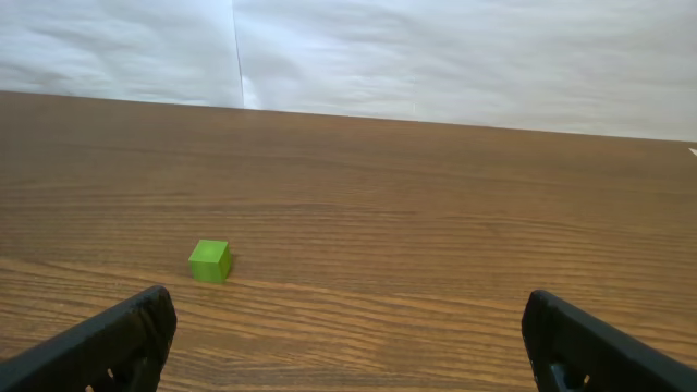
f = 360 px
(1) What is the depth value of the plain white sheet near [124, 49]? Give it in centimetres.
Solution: 60.6 cm
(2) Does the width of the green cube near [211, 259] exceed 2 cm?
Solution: Yes
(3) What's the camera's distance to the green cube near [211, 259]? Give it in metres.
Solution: 0.312 m
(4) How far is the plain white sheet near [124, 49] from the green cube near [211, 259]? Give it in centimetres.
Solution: 50.2 cm
